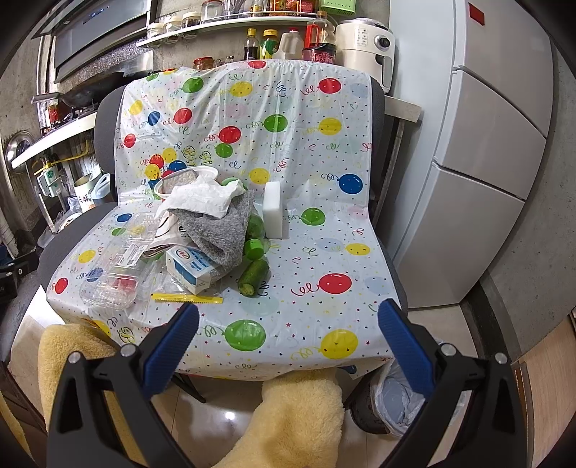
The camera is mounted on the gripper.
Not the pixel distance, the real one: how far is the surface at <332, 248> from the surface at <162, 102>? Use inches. 20.8
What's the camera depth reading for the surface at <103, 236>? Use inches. 15.4
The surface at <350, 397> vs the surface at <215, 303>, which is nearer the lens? surface at <215, 303>
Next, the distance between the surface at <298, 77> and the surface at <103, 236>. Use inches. 22.9
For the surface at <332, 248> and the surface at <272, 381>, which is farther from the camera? surface at <332, 248>
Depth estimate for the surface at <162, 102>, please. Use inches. 15.8
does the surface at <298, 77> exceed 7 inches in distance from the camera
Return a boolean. True
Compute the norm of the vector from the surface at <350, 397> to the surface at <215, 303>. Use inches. 17.9
